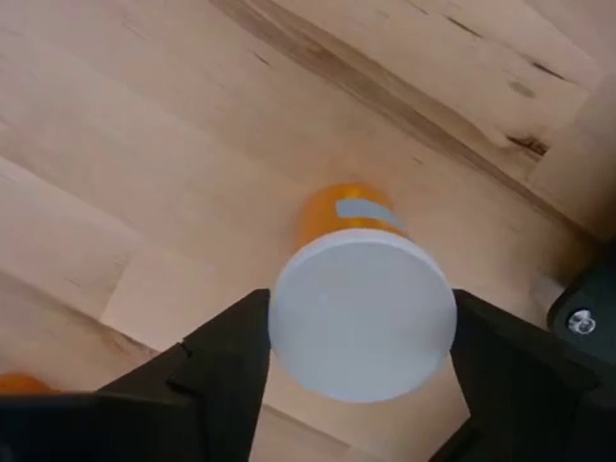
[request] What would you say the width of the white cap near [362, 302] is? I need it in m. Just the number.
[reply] 0.042
